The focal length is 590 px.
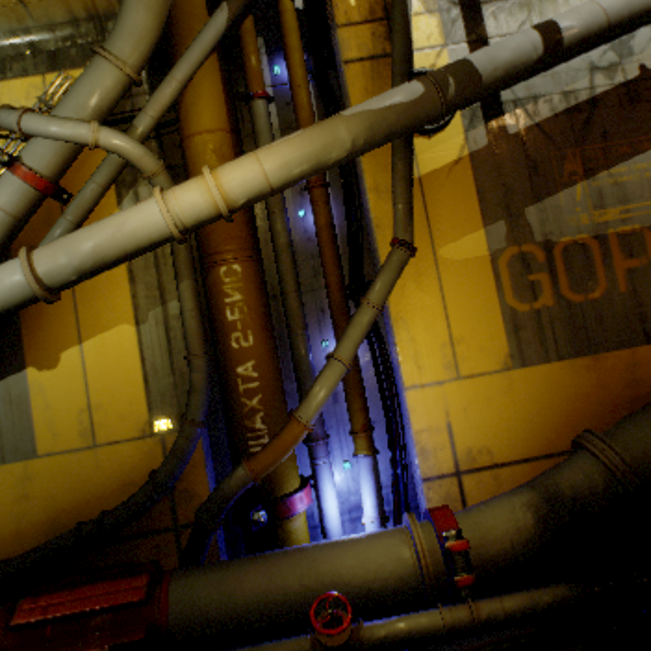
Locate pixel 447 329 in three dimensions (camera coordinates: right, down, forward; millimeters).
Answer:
(1450, -5, 7202)

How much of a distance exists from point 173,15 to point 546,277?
18.0 ft

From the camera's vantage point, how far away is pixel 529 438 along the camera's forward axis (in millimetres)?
7318

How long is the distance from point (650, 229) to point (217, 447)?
5.94m

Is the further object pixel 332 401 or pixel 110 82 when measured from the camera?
pixel 332 401

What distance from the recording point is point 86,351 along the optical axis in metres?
6.99

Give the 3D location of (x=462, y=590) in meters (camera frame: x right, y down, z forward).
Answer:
(1.21, 2.30, 5.73)

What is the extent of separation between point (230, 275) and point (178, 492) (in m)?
2.56

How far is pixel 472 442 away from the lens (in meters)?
7.29

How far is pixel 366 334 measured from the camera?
269 inches

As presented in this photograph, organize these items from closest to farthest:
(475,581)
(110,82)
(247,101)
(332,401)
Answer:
(475,581)
(110,82)
(247,101)
(332,401)

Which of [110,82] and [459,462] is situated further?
[459,462]

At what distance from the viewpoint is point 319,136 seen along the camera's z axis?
5.80m

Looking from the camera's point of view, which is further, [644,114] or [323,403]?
[644,114]

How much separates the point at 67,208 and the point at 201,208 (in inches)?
72.5

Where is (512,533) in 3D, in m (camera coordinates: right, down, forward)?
(1.78, 1.92, 6.08)

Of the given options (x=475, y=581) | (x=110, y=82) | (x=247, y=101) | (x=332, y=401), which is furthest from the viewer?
(x=332, y=401)

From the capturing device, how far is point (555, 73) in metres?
7.12

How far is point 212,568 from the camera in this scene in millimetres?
6219

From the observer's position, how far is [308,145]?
5.79m

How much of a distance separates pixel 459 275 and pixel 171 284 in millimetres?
3440

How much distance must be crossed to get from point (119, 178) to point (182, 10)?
7.08 feet

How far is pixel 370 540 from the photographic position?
624cm
